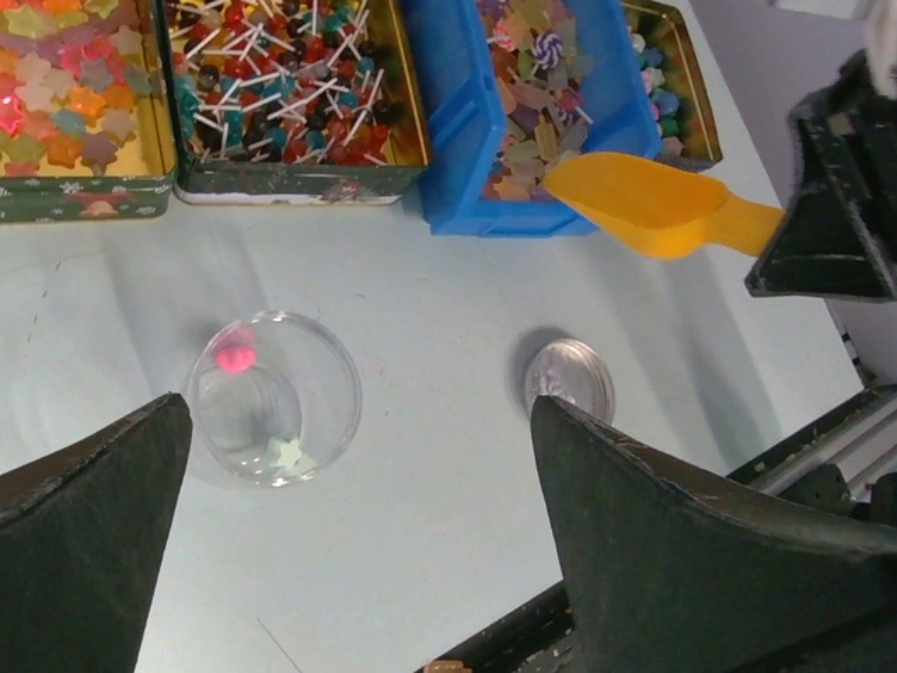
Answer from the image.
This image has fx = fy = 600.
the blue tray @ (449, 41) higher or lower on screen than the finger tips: higher
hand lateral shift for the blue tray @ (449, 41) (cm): 6.2 right
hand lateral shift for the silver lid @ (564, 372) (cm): 16.4 right
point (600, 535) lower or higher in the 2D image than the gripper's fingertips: lower
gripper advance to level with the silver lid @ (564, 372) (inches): 8.1
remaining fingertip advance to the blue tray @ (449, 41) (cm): 33.7
